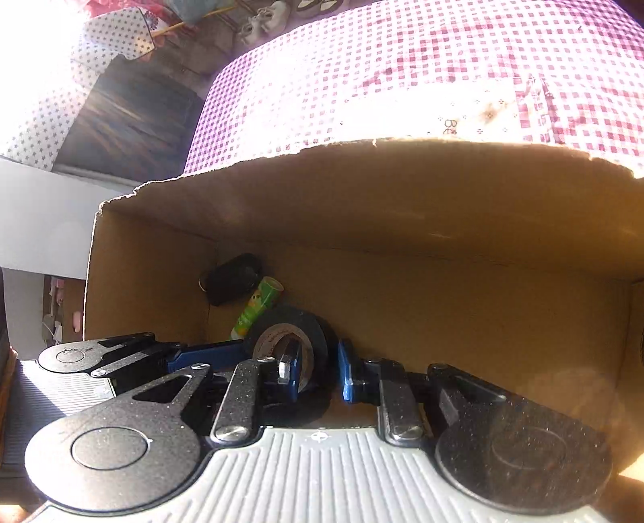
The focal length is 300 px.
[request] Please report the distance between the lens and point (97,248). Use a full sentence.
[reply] Relative to the camera, point (97,248) sits at a depth of 15.4 centimetres.
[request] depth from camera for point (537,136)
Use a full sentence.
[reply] The distance from the camera to point (537,136) comes out to 12.3 centimetres.
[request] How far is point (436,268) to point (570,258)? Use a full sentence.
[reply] Taking depth into account, point (436,268) and point (570,258) are 7.1 centimetres apart.
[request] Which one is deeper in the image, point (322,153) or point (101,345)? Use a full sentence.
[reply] Between point (101,345) and point (322,153), the object deeper in the scene is point (101,345).
